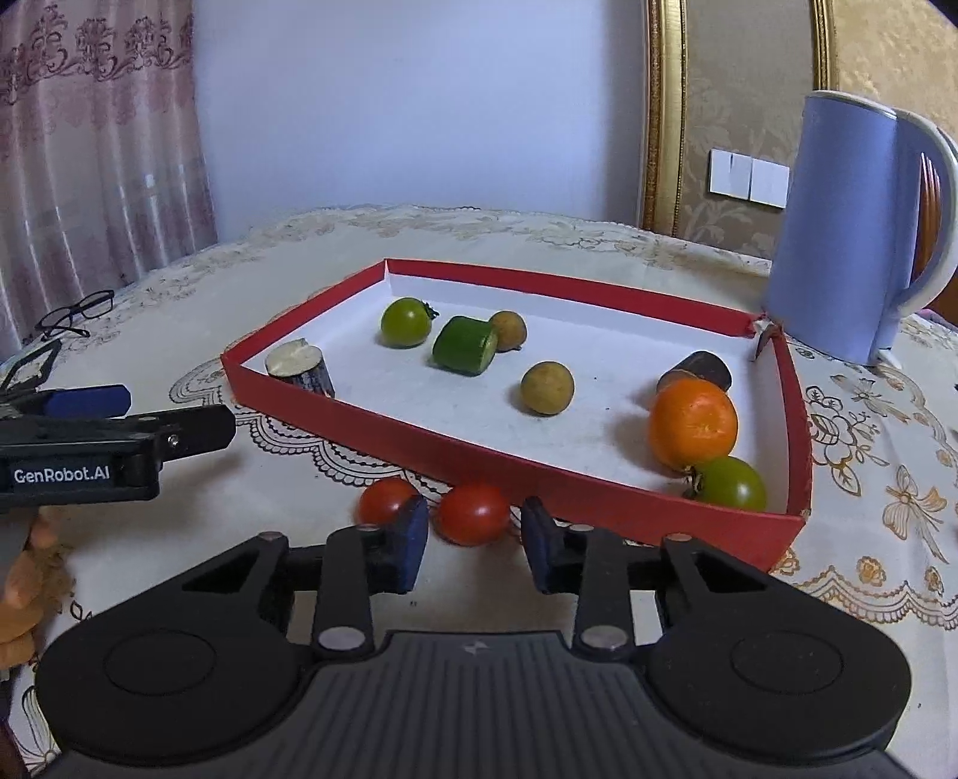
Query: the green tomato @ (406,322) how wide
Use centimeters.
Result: Somewhere near 3.5 centimeters.
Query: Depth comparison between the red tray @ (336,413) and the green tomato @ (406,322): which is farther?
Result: The green tomato is farther.
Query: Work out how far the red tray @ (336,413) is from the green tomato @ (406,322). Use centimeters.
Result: Approximately 10.4 centimeters.
